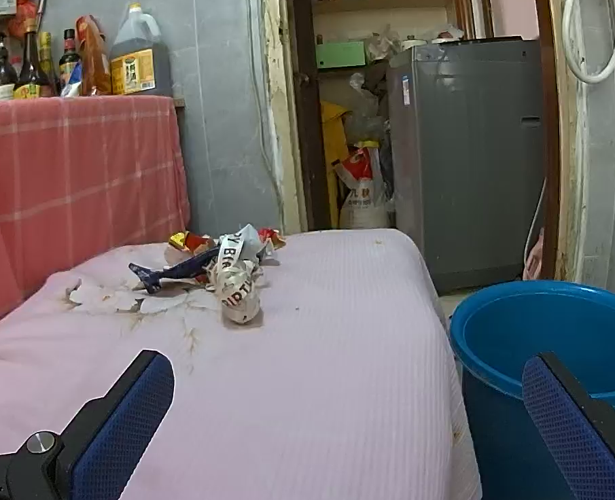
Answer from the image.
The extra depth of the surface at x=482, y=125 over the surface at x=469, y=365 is 82.7 cm.
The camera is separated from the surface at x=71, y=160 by 52.1 cm.
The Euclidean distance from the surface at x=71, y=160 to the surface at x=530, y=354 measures 71.3 cm.
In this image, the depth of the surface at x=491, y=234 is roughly 131.3 cm.
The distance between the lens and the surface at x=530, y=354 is 52.6 cm.
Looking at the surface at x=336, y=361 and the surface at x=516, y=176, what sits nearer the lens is the surface at x=336, y=361.
